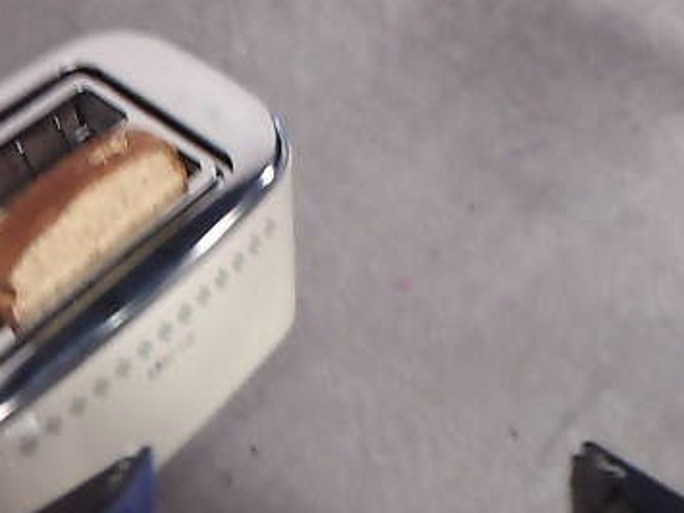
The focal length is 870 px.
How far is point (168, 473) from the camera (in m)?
0.54
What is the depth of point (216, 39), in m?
0.75
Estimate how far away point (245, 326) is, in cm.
50.7
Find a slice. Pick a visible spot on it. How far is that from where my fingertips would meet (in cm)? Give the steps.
Where the fingertips would meet: at (364, 474), depth ≈ 13.3 cm
Slice: at (83, 220), depth ≈ 39.8 cm
Forward = object depth - fingertip depth = 39.8 - 13.3 = 26.5 cm
Right of the fingertips ≈ -12.8 cm
Down from the fingertips ≈ -6.2 cm
Distance = sqrt(forward^2 + right^2 + down^2) = sqrt(26.5^2 + (-12.8)^2 + (-6.2)^2) = 30.1 cm
